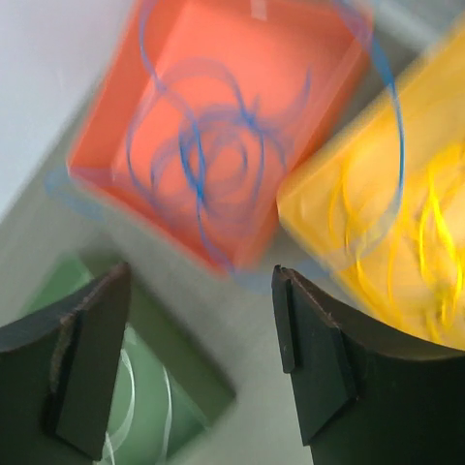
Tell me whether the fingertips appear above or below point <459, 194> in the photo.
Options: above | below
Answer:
below
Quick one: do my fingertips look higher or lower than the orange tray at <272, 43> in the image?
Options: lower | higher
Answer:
lower
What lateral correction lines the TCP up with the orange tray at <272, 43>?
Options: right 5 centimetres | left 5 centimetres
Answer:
right 5 centimetres
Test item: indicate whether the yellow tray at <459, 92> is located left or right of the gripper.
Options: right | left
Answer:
right
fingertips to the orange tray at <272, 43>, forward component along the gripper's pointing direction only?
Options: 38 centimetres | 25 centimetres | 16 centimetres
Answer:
25 centimetres
